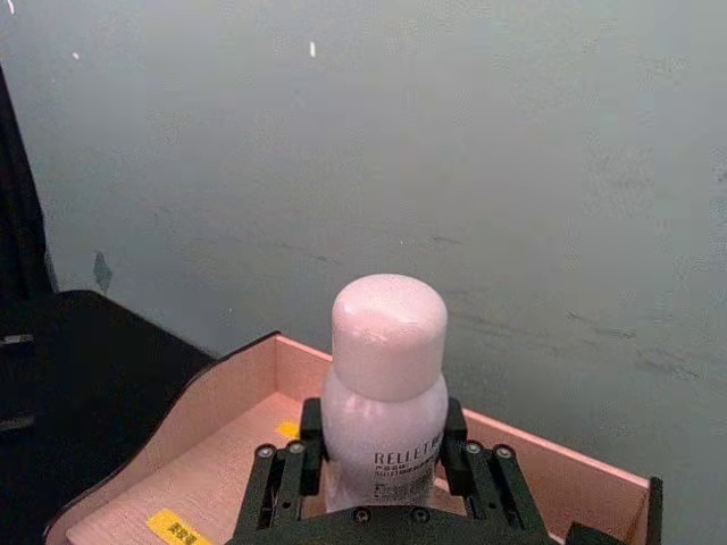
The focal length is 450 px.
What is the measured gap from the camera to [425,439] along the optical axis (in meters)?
0.132

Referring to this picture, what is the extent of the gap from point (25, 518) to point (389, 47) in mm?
465

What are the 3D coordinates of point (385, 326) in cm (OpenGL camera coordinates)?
(0.6, -1.4, -11.7)

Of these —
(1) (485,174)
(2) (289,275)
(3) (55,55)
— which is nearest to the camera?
(1) (485,174)

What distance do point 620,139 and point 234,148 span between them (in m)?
0.355

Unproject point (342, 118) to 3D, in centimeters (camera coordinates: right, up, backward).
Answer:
(-1.5, 12.9, -37.3)

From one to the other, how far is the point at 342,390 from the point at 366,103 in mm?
280

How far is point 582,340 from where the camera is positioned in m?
0.307

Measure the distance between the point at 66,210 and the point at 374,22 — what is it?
2.232 ft

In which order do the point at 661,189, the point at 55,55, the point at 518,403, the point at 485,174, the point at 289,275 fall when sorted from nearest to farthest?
the point at 661,189 → the point at 485,174 → the point at 518,403 → the point at 289,275 → the point at 55,55

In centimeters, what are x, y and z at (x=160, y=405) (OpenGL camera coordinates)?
(-22.3, -14.9, -49.6)

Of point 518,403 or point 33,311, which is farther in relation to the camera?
point 33,311

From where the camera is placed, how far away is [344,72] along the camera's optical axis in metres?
0.359

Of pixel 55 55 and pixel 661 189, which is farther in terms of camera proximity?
pixel 55 55

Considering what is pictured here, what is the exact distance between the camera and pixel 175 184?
54.8 cm

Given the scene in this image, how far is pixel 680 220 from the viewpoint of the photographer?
254 mm

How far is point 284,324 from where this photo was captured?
495 millimetres

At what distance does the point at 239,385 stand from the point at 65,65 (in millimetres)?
575

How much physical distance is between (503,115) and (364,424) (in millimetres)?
242

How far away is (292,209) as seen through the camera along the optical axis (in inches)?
17.25

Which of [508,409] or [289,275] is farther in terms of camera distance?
[289,275]

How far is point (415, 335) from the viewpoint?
11.7cm

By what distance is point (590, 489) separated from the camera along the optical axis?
0.245 meters
